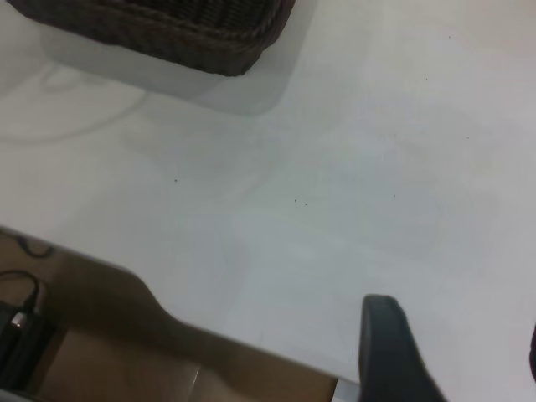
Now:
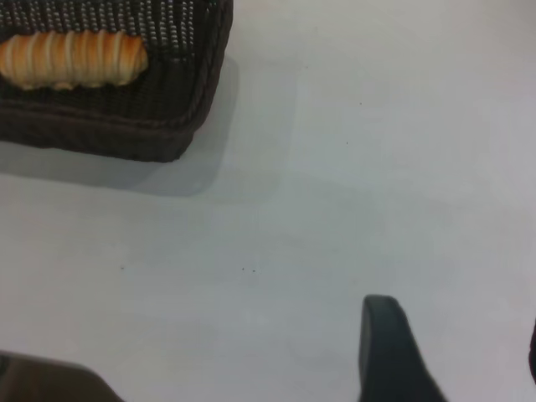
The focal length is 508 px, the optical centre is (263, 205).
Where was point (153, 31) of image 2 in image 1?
out of view
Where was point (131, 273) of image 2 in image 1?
[182, 187]
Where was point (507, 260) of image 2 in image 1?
out of view
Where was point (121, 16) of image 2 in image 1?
out of view
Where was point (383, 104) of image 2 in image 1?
[476, 41]
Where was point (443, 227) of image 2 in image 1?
[516, 187]
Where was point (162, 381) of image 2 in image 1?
[201, 296]
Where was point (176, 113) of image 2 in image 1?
[248, 24]
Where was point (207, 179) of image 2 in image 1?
[270, 101]
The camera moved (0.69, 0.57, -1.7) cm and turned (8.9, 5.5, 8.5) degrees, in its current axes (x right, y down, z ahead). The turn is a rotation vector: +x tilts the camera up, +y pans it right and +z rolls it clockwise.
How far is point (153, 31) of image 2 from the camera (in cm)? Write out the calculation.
Match in image 1: out of view, so can't triangulate
Depth by eye ~ 53.9 cm
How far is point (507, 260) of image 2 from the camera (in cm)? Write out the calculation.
Match in image 1: out of view, so can't triangulate
Depth by eye ~ 47.3 cm
